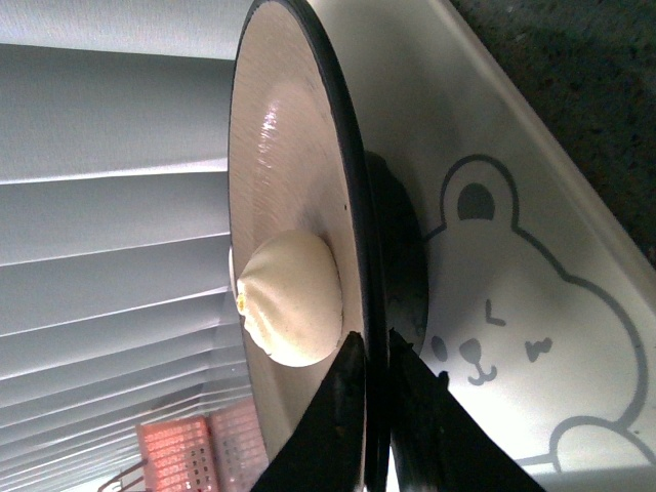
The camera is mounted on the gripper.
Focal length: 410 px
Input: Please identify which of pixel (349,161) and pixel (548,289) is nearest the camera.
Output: Pixel (349,161).
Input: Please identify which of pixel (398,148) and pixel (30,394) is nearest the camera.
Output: Pixel (398,148).
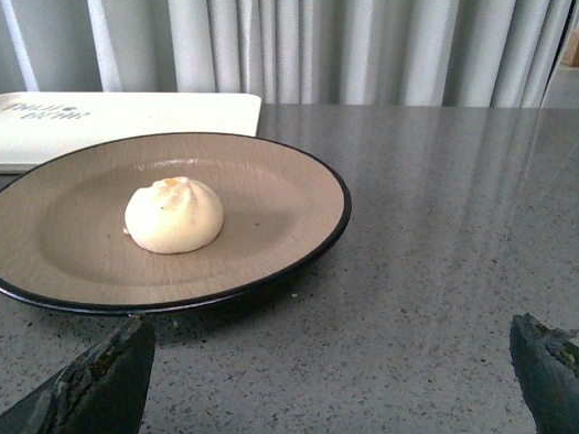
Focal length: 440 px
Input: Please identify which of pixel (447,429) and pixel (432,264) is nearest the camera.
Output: Pixel (447,429).
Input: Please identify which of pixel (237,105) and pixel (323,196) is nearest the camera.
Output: Pixel (323,196).
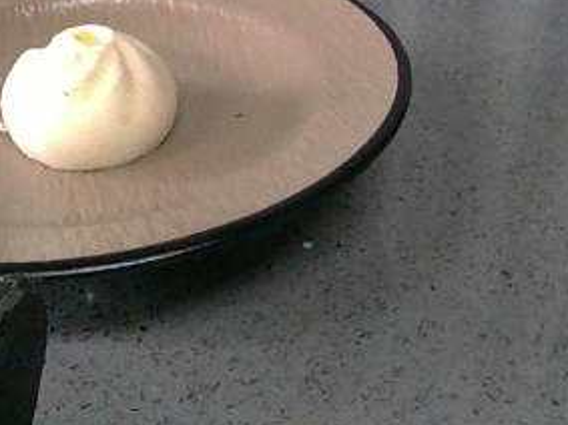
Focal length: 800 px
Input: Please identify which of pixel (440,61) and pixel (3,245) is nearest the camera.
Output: Pixel (3,245).
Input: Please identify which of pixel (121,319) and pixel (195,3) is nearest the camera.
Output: Pixel (121,319).
